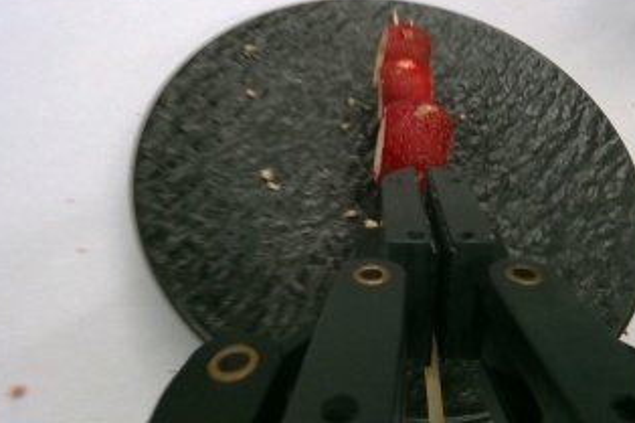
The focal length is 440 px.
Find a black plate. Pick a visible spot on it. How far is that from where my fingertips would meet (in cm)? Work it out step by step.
Where the fingertips would meet: at (414, 205), depth ≈ 11.2 cm
Black plate: at (247, 245), depth ≈ 15.6 cm
Forward = object depth − fingertip depth = 15.6 − 11.2 = 4.4 cm
Right of the fingertips ≈ -5.5 cm
Down from the fingertips ≈ 1.7 cm
Total distance = √(forward² + right² + down²) = √(4.4² + (-5.5)² + 1.7²) = 7.2 cm
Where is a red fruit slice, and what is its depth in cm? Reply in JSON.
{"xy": [413, 136], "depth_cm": 15.8}
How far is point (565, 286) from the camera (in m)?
0.067
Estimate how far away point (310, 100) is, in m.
0.207
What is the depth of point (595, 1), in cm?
32.3
